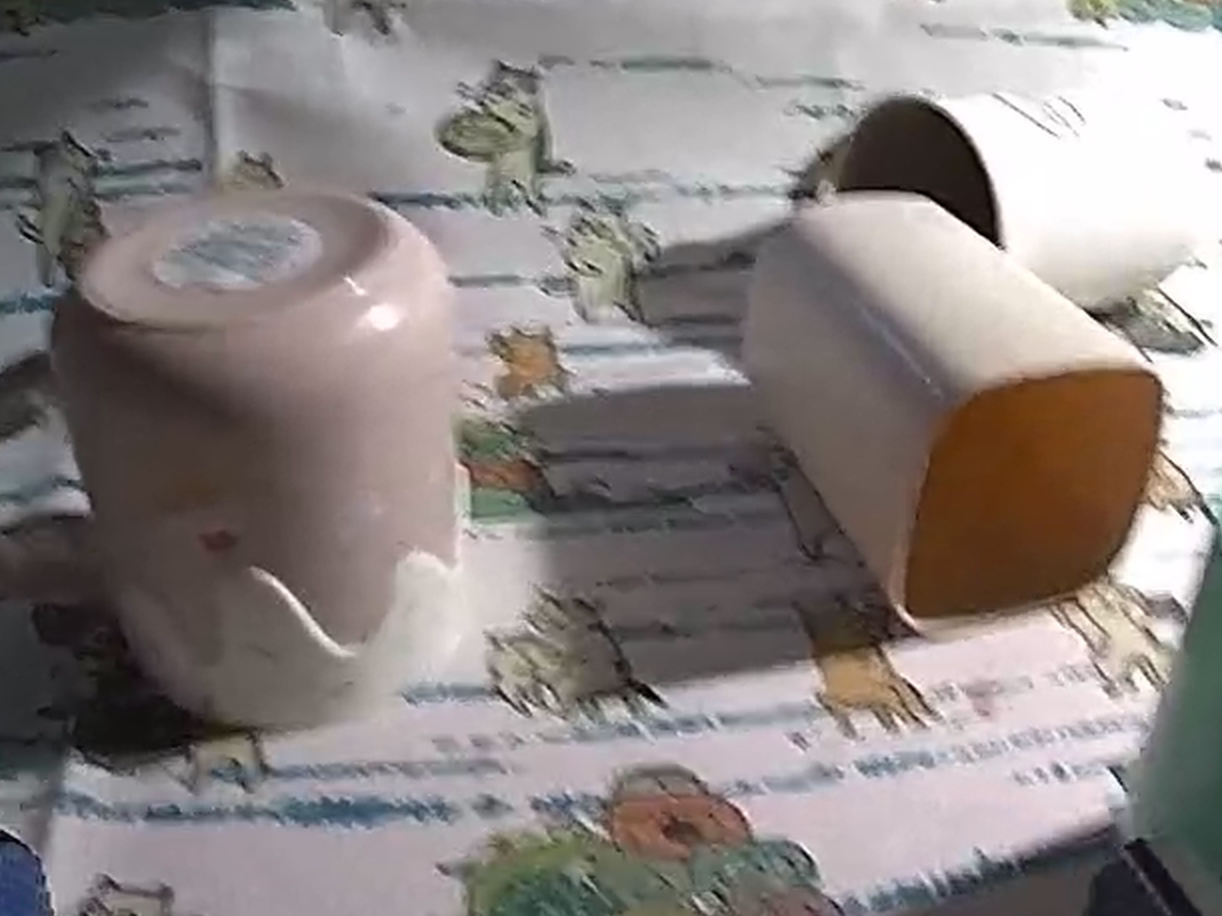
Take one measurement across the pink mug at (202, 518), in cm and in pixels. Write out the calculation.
True size ≈ 11.0 cm
Edges: (202, 197), (202, 717)
Apparent size = 717 - 197 = 520 px
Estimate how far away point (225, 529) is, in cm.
22.2
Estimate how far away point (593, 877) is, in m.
0.222
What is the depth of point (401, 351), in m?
0.224
